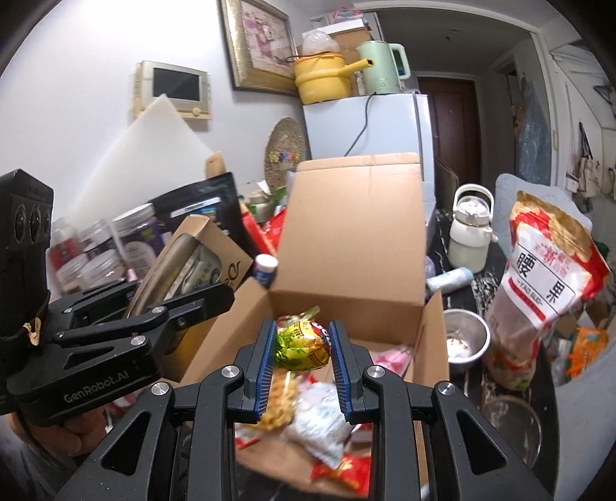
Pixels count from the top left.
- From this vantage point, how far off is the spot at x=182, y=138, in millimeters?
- 447 mm.
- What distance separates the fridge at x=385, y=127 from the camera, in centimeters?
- 75.2 cm.
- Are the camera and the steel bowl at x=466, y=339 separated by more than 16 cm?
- Yes.
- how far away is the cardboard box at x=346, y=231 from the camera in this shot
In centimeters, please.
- 35.0 cm.
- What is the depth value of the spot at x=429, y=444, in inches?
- 2.1 in.
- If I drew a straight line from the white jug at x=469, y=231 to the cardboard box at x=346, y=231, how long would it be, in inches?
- 10.9 in.
